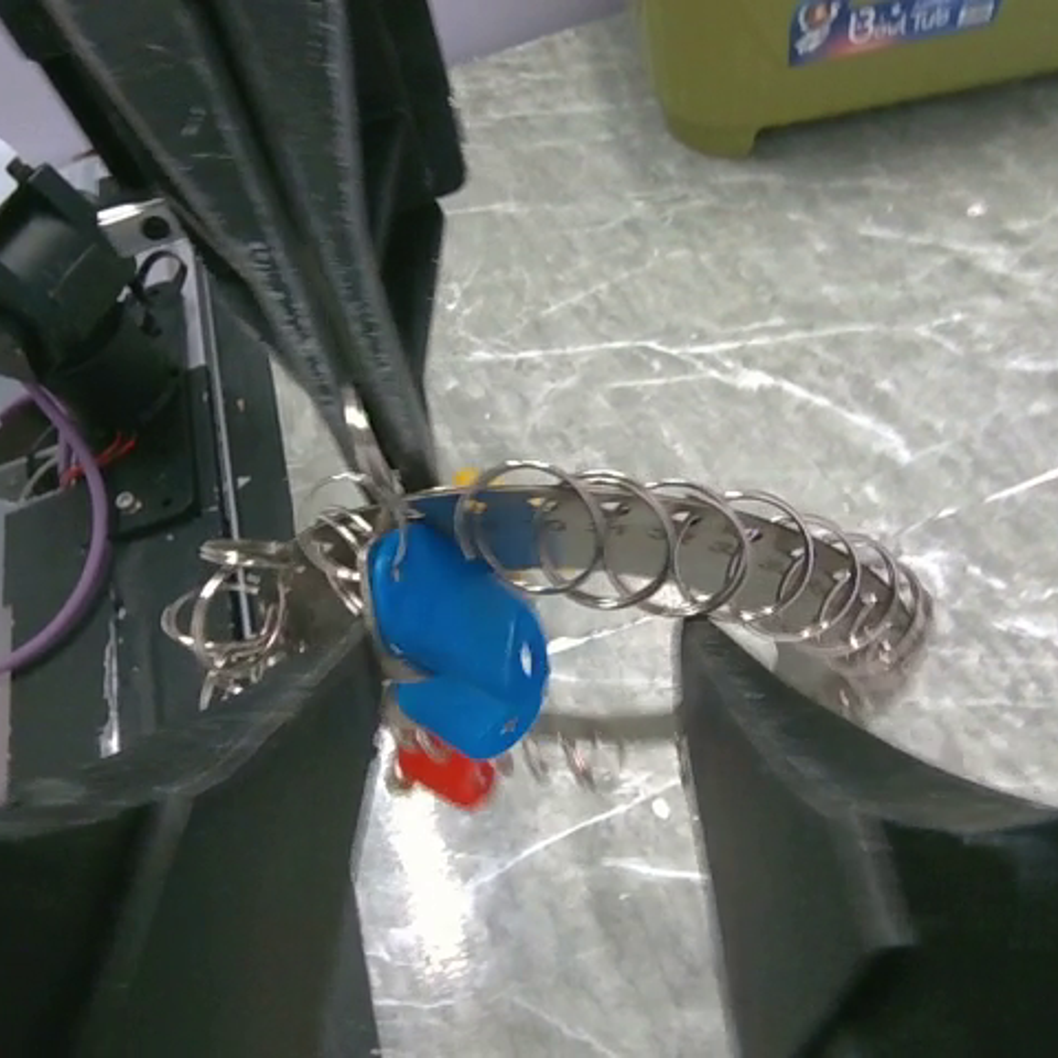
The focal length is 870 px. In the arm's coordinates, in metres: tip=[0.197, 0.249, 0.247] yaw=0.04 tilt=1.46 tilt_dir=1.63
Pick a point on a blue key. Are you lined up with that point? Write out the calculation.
Blue key: at (459, 640)
Going straight down, the gripper lands at: (525, 632)
Gap right in the picture ≈ -0.009 m
Gap up in the picture ≈ -0.005 m
Picture right, in the arm's axes = (cos(yaw), sin(yaw)) = (cos(0.04), sin(0.04)) = (0.999, 0.040)
Picture up, in the arm's axes = (-sin(yaw), cos(yaw)) = (-0.040, 0.999)
Move = gap right · picture right + gap up · picture up = -0.009 · (0.999, 0.040) + (-0.005) · (-0.040, 0.999) = (-0.009, -0.005) m
Target = tip + move = (0.197, 0.249) + (-0.009, -0.005) = (0.188, 0.244) m
Length of the move = √((-0.009)² + (-0.005)²) = 0.010 m
Lined up (within 0.02 m)? 0.010 < 0.02, so yes
